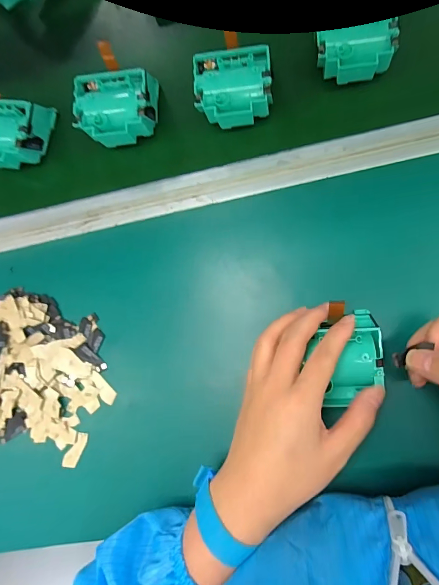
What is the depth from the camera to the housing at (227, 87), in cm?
35.1
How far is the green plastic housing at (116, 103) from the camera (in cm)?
36.9
